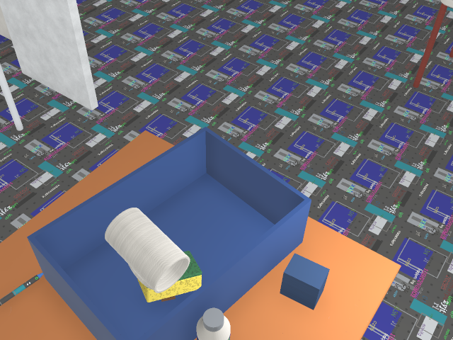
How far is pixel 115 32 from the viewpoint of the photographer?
272.2 cm

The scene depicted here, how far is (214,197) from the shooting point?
98.5 centimetres

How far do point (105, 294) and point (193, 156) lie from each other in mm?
305

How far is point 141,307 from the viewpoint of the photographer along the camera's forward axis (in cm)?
81.4

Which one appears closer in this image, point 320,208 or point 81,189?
point 81,189

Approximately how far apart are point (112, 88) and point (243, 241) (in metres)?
1.644

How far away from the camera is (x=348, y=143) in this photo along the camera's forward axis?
6.960ft

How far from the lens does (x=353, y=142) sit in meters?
2.125

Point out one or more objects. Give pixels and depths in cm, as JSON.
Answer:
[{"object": "block", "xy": [304, 281], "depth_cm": 78.3}]

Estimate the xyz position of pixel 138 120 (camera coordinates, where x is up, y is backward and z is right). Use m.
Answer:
(0.223, -2.203, -0.393)

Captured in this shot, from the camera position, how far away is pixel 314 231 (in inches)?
36.78

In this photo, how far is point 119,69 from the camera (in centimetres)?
247.2

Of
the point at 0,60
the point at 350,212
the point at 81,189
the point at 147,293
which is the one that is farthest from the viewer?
the point at 0,60

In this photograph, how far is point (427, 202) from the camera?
6.219 ft

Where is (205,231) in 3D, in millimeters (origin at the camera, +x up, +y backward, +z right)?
(-116, -924, -39)

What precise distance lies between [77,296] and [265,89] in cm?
181.4

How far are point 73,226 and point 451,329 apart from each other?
1.254 meters

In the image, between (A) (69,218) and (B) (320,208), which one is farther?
(B) (320,208)
